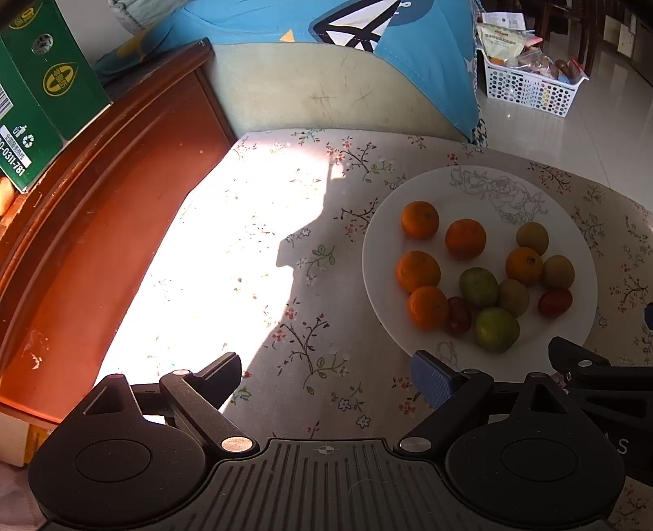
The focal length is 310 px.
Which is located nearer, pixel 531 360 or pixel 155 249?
pixel 531 360

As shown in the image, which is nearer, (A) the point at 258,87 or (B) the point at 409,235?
(B) the point at 409,235

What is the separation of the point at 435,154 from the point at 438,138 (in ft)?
0.112

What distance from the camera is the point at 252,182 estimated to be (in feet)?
1.078

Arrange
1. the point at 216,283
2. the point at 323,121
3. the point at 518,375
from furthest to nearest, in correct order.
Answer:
the point at 323,121 > the point at 216,283 > the point at 518,375

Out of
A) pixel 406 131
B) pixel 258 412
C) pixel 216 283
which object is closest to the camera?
pixel 258 412

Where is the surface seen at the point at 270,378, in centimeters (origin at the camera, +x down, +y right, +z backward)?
(7.2, -4.3, -22.0)

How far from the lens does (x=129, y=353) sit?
0.834 feet

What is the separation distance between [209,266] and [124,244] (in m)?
0.106

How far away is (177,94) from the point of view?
0.903ft

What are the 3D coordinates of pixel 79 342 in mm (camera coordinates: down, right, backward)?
(62, -257, -235)

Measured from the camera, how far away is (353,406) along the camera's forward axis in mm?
198

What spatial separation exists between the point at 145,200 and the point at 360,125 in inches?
10.30

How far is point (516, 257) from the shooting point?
19.3 cm

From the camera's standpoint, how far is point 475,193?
24.9 cm

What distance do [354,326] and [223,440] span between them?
170 mm

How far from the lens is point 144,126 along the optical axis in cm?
25.1

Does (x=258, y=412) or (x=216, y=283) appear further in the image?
(x=216, y=283)

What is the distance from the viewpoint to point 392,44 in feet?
0.723

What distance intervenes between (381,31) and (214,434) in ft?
1.052

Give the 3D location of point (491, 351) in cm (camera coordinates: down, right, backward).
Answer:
(4.6, 10.9, -17.9)

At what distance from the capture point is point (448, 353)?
189 millimetres

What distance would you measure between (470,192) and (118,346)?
38.2 centimetres
